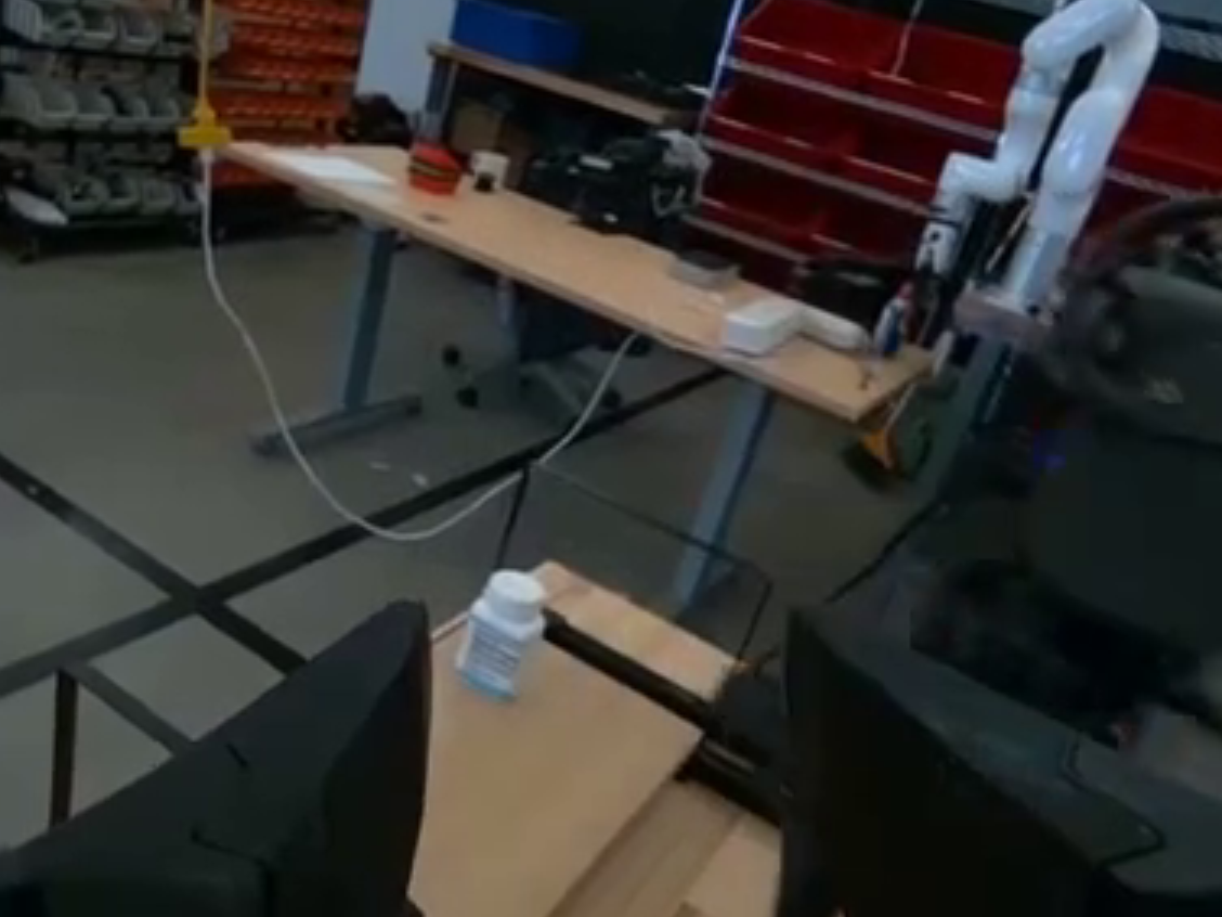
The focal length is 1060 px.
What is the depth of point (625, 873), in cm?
69.0
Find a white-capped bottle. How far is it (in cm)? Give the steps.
Location: (502, 635)
Opposite edges: (476, 686), (529, 574)
Size in the image = √((529 - 476)² + (686 - 574)²) = 124 px
True size ≈ 8.8 cm
Depth = focal length × true size / size in the image = 1060 × 8.8 / 124 = 75.2 cm
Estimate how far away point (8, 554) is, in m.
2.273
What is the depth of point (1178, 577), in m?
0.255
